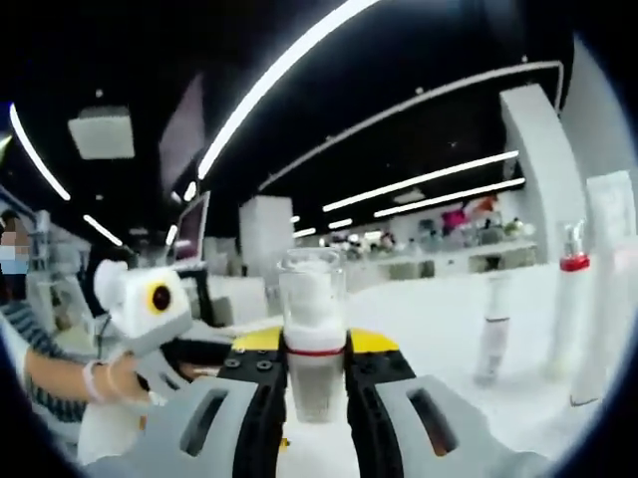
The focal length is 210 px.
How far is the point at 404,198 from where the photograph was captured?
17.145 feet

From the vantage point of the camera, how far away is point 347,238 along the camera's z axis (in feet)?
18.934

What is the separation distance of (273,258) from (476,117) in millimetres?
4886

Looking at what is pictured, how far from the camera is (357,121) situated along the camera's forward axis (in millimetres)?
2684

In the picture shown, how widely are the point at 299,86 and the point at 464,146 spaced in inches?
122.04

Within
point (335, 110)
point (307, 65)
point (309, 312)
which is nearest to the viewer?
point (309, 312)

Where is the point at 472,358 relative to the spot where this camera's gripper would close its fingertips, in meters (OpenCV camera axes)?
(0.204, 0.112, 0.073)

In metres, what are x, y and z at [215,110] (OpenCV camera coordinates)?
(-1.280, -1.616, 2.092)

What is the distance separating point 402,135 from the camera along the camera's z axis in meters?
3.031

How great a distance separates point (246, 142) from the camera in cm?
315.0

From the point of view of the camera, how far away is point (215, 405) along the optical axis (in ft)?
0.150

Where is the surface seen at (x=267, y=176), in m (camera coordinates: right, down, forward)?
(-1.050, -1.295, 4.266)

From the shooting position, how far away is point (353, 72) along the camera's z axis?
1864 mm

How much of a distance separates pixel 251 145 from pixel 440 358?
371.7cm

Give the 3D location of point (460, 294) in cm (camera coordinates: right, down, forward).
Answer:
(43.4, 17.2, 52.4)

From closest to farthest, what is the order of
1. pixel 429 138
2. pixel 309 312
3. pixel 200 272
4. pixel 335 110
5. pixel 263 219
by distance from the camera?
pixel 309 312
pixel 200 272
pixel 335 110
pixel 429 138
pixel 263 219

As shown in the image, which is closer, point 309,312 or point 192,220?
point 309,312

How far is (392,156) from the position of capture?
369.9cm

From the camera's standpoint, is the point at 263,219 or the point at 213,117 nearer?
the point at 213,117

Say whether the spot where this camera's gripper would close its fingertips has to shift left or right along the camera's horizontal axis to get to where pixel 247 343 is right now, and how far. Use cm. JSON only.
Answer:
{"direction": "left", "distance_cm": 4.4}

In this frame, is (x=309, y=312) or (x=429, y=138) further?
(x=429, y=138)

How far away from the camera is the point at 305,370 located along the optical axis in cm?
9.1

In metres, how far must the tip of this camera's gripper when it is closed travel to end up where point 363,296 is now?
0.706

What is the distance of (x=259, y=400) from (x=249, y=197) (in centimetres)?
545.3

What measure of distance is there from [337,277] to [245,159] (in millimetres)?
4062

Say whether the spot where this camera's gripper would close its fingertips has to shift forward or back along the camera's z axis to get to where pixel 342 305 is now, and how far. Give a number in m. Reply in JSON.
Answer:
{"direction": "back", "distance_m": 0.036}

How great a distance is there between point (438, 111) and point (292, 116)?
6.966ft
